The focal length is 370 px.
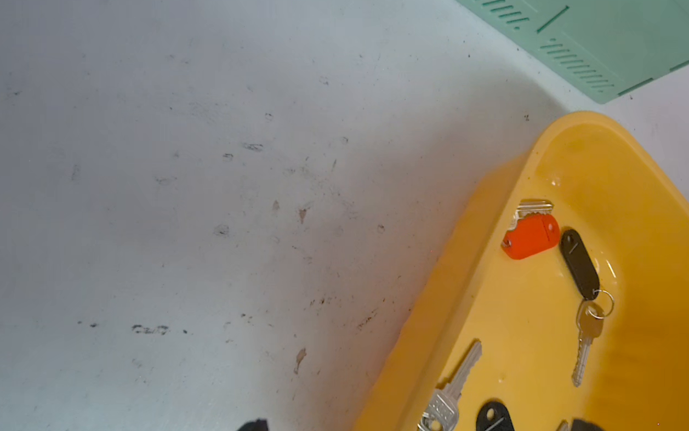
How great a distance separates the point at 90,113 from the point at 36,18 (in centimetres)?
3.6

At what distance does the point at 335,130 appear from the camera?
0.626 ft

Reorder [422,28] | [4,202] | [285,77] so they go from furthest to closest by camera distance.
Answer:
[422,28], [285,77], [4,202]

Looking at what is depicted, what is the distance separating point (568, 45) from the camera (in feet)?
0.70

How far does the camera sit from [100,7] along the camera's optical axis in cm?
17.3

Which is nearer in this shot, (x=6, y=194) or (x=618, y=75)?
(x=6, y=194)

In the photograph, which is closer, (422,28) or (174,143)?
(174,143)

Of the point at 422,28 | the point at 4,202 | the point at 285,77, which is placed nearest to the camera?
the point at 4,202

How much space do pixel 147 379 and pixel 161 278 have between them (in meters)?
0.04

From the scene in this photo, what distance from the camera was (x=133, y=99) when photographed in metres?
0.17

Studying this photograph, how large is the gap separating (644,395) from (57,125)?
31.6 cm

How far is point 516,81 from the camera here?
0.744 feet

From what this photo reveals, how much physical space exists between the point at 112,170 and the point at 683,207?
274mm

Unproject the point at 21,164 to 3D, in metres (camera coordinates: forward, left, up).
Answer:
(0.159, 0.112, 0.016)

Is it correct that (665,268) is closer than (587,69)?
Yes

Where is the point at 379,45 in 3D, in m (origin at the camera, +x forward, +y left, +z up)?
(0.203, -0.021, 0.085)

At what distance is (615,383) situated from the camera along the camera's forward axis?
205 millimetres

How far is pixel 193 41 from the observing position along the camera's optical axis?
0.18 metres

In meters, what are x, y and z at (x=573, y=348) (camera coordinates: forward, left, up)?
(0.213, -0.150, -0.081)

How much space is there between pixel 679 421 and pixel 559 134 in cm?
16.5

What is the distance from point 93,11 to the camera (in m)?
0.17

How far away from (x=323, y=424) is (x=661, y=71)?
0.27 meters

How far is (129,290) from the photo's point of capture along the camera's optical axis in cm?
16.1
